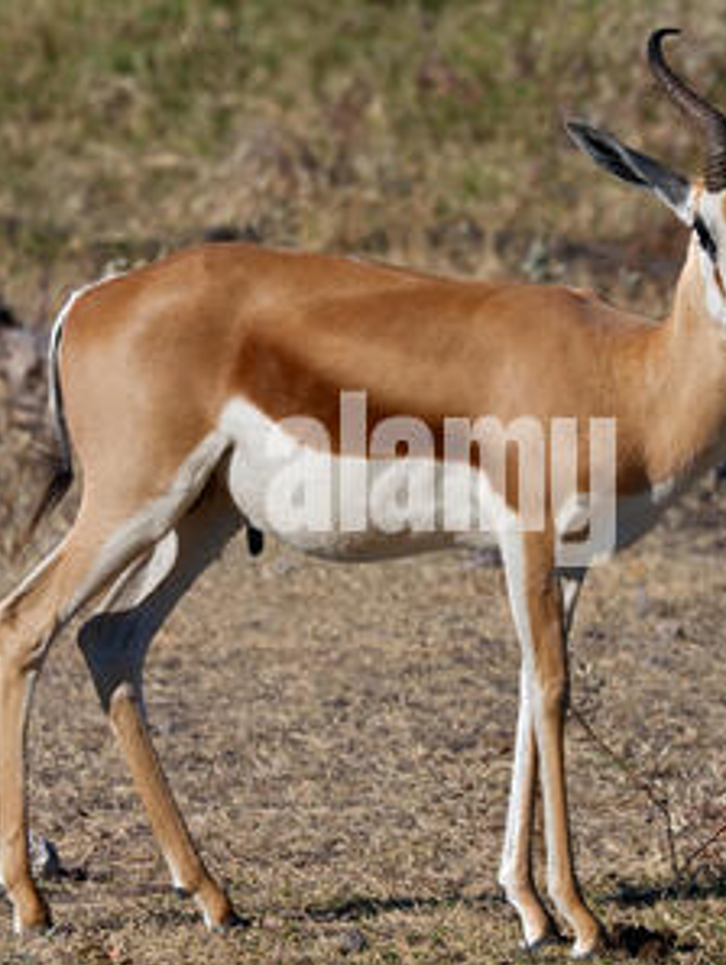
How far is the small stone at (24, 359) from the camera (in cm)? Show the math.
Opposite edges: (23, 327), (23, 390)
True size: about 26.3 cm
Size in pixels = 390 - 327 = 63 px
Focal length: about 2640 px
Depth = focal length * true size / size in pixels = 2640 * 26.3 / 63 = 1102.1 cm
